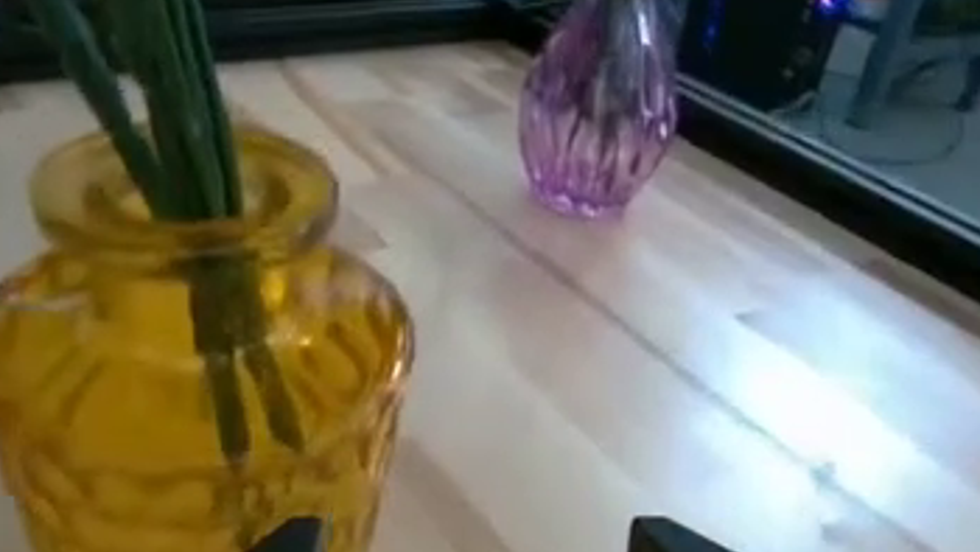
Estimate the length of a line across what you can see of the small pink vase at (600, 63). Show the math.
True span: about 5.1 cm
Endpoints: (532, 61), (672, 67)
Apparent span = sqrt((672 - 532)^2 + (67 - 61)^2) = 140 px
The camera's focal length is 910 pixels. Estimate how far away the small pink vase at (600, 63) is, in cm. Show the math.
Depth = focal length * true span / apparent span = 910 * 5.1 / 140 = 33.1 cm
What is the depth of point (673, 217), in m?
0.36
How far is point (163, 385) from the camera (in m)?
0.13
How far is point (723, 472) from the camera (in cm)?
24.5
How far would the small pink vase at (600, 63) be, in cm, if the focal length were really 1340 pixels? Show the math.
Depth = focal length * true span / apparent span = 1340 * 5.1 / 140 = 48.8 cm
